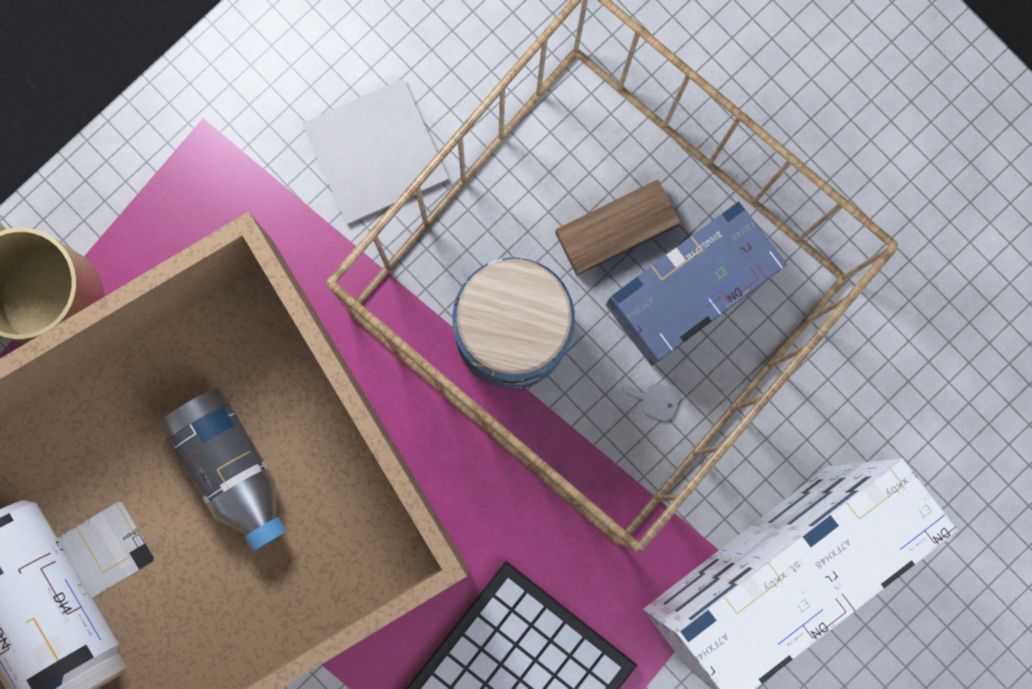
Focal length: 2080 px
| depth order the block @ (x=617, y=227) vs the box @ (x=800, y=572) - farther | the block |
| camera depth of the key @ (x=656, y=400) | 1.64 m |
| Euclidean distance the key @ (x=656, y=400) to the block @ (x=617, y=227) | 0.14 m |
| point-to-point distance the bottle @ (x=225, y=466)–the box @ (x=800, y=572) | 0.47 m |
| the spot at (x=568, y=473) distance from viewpoint | 1.64 m |
| distance the spot at (x=751, y=248) to the spot at (x=993, y=12) | 0.83 m |
| the bottle @ (x=225, y=466) depth value | 1.58 m |
